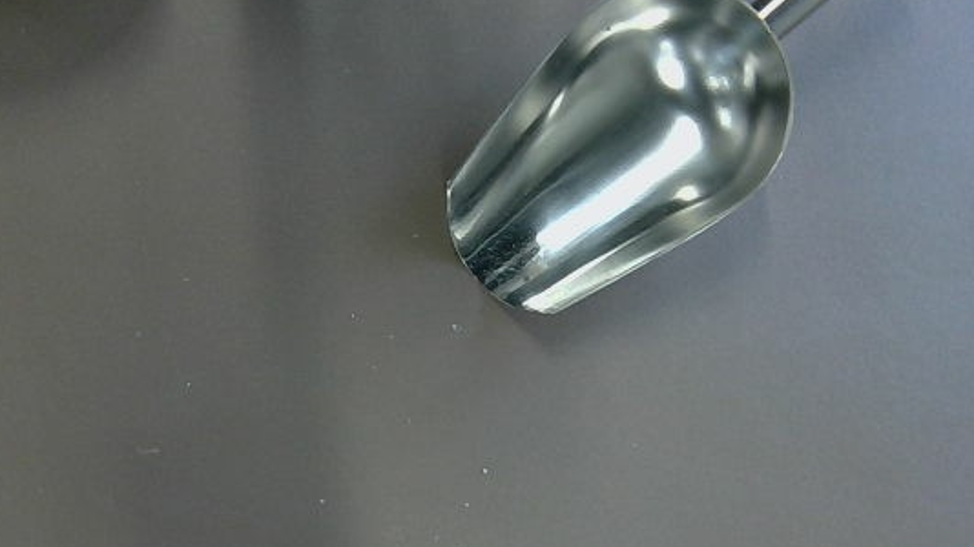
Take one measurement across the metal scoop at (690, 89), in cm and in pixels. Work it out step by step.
True span ≈ 9.4 cm
Edges: (600, 4), (772, 167)
Span in the image = sqrt((772 - 600)^2 + (167 - 4)^2) = 237 px
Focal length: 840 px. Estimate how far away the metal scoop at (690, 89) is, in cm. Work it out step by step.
Depth = focal length * true span / span in the image = 840 * 9.4 / 237 = 33.3 cm
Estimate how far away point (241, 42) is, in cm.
36.6
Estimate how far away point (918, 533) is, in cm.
36.7
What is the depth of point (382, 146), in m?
0.37
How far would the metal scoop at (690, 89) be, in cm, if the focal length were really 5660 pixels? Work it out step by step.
Depth = focal length * true span / span in the image = 5660 * 9.4 / 237 = 224.5 cm
